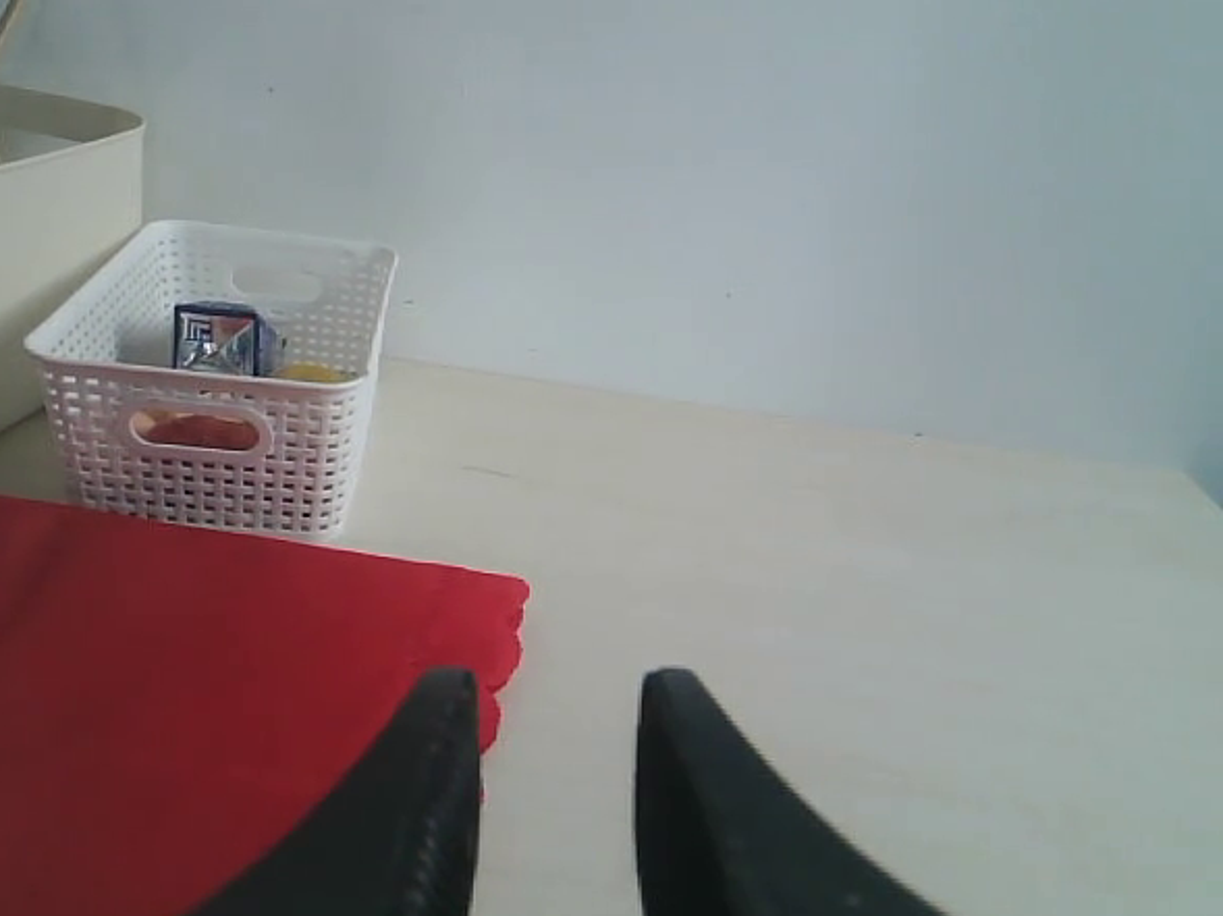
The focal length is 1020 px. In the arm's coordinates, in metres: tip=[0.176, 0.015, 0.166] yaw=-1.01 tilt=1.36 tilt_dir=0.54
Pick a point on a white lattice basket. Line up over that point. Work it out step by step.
White lattice basket: pixel (283, 468)
Where the gripper would land: below the image
Error right in the image ≈ -0.104 m
Error up in the image ≈ 0.312 m
Image right, in the arm's axes = (cos(yaw), sin(yaw)) = (cos(-1.01), sin(-1.01)) = (0.532, -0.847)
Image up, in the arm's axes = (-sin(yaw), cos(yaw)) = (0.847, 0.532)
Move = error right * image right + error up * image up = -0.104 * (0.532, -0.847) + 0.312 * (0.847, 0.532) = (0.209, 0.254) m
New position = tip + move = (0.176, 0.015) + (0.209, 0.254) = (0.385, 0.269) m
Length of the move = sqrt(0.209^2 + 0.254^2) = 0.329 m
Lined up before moving (within 0.02 m)? 0.329 >= 0.02, so no
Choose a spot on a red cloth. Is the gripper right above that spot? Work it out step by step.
Red cloth: pixel (131, 696)
Where the gripper would land: below the image
Error right in the image ≈ -0.133 m
Error up in the image ≈ 0.191 m
Image right, in the arm's axes = (cos(yaw), sin(yaw)) = (cos(-1.01), sin(-1.01)) = (0.532, -0.847)
Image up, in the arm's axes = (-sin(yaw), cos(yaw)) = (0.847, 0.532)
Move = error right * image right + error up * image up = -0.133 * (0.532, -0.847) + 0.191 * (0.847, 0.532) = (0.091, 0.214) m
New position = tip + move = (0.176, 0.015) + (0.091, 0.214) = (0.267, 0.229) m
Length of the move = sqrt(0.091^2 + 0.214^2) = 0.233 m
Lined up (within 0.02 m)? 0.233 >= 0.02, so no
